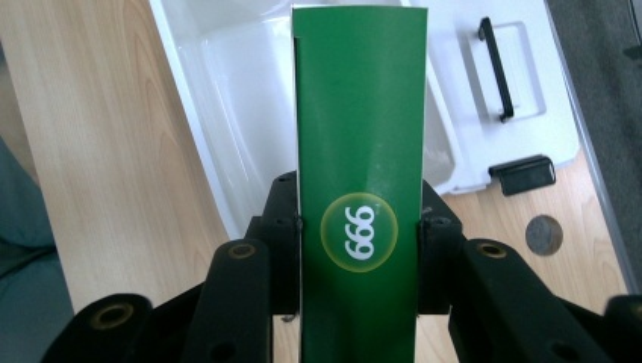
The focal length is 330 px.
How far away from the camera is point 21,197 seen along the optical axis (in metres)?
0.464

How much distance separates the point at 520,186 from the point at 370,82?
339 millimetres

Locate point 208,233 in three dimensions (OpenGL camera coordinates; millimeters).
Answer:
(-116, -55, -341)

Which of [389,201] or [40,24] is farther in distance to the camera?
[40,24]

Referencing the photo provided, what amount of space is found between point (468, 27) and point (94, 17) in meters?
0.399

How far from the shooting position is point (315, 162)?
7.7cm

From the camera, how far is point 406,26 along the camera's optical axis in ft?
0.236

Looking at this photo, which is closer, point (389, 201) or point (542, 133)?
point (389, 201)

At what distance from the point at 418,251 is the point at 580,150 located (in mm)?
439

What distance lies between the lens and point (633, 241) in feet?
3.697

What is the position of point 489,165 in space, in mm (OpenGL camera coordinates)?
(183, 17, -354)

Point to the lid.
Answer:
[514, 91]

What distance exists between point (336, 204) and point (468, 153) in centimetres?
31.7

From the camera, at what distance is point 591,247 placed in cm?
39.5

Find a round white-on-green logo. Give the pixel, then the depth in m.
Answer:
(361,232), 0.079 m

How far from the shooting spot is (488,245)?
0.075 metres

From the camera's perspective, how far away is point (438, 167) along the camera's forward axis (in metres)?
0.267

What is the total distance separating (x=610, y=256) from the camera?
15.65 inches

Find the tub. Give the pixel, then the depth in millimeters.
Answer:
(227, 91), 349 millimeters

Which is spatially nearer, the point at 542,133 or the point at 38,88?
the point at 38,88

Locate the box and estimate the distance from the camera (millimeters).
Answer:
(361,152), 76 millimeters
